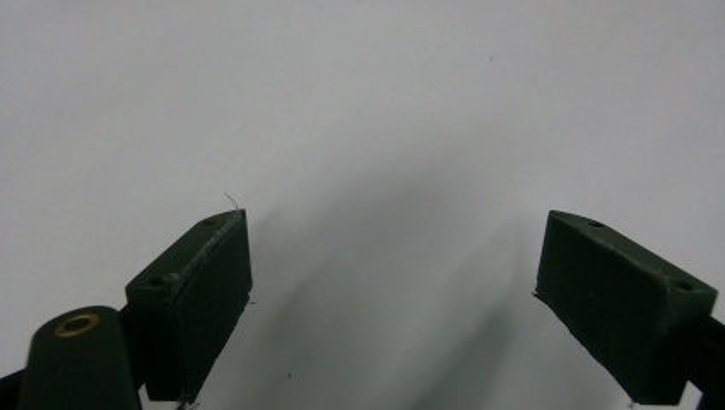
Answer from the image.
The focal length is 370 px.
Would you say the point at <647, 356> sits under 100 mm away from the camera? Reply YES or NO.
YES.
Depth to the point at <565, 149>, please. A rough figure will do.
About 139 mm.
Distance of the point at <161, 388> from the lens? A rough figure will do.
About 66 mm.
Compare the depth of the point at <703, 381> and the point at <583, 17>. Which is farther?
The point at <583, 17>.
the point at <679, 158> further than 50 mm from cam
Reply YES or NO.
YES.
